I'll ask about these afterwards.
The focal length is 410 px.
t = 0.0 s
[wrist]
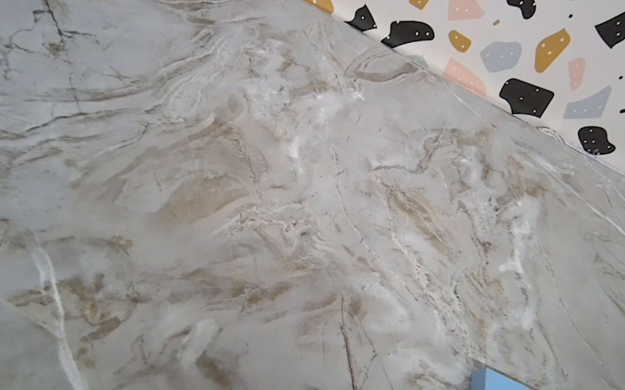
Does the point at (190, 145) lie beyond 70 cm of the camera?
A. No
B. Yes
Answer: A
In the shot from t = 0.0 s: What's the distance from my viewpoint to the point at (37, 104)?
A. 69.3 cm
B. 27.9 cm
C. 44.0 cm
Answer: B
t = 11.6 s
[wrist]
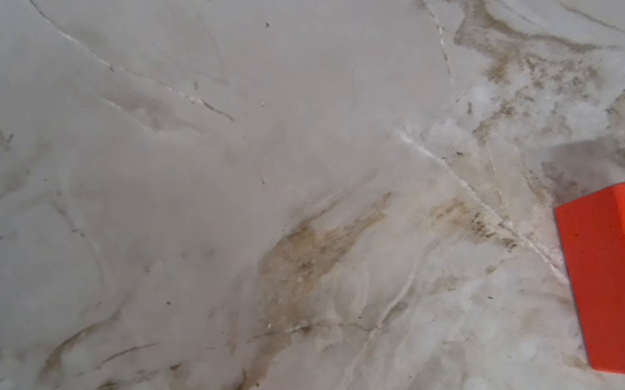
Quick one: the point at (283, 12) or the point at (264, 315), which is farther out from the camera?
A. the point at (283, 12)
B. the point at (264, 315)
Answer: A
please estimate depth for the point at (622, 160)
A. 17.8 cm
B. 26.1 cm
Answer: A
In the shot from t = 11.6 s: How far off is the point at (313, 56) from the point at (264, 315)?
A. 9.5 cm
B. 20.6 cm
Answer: A
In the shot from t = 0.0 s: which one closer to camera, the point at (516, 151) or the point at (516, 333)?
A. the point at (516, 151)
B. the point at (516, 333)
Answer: B
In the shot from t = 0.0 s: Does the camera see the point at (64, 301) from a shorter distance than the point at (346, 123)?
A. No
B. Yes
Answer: B
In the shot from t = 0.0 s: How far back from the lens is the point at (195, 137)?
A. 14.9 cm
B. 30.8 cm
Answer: B
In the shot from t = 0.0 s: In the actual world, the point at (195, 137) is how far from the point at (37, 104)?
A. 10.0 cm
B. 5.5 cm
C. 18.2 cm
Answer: A
